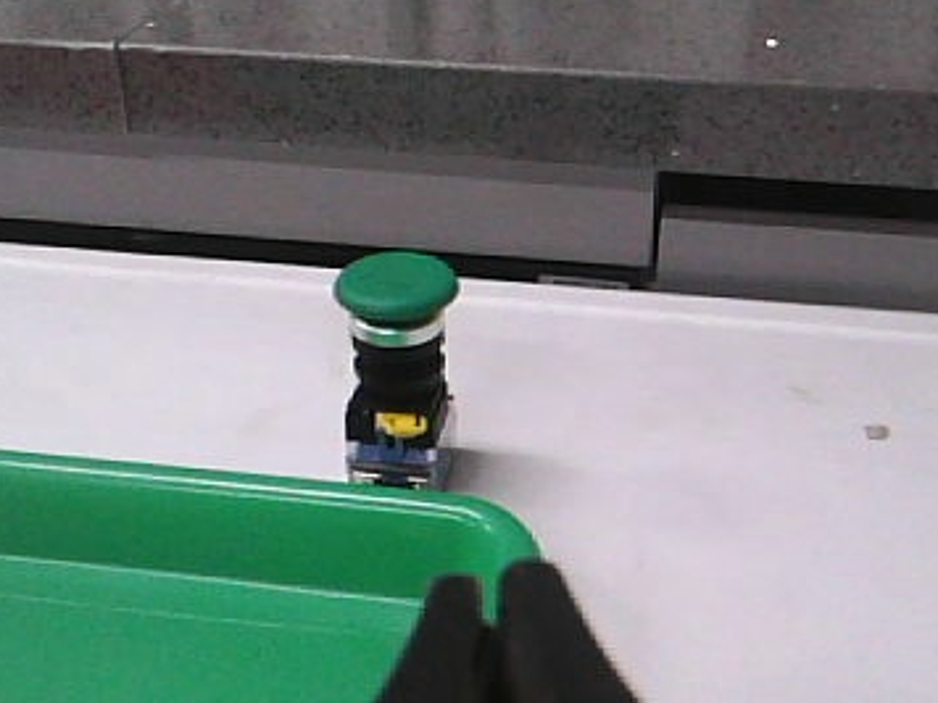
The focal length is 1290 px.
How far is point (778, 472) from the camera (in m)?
0.439
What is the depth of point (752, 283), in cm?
55.1
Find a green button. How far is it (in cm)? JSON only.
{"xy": [393, 290], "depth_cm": 39.2}
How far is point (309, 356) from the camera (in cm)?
50.8
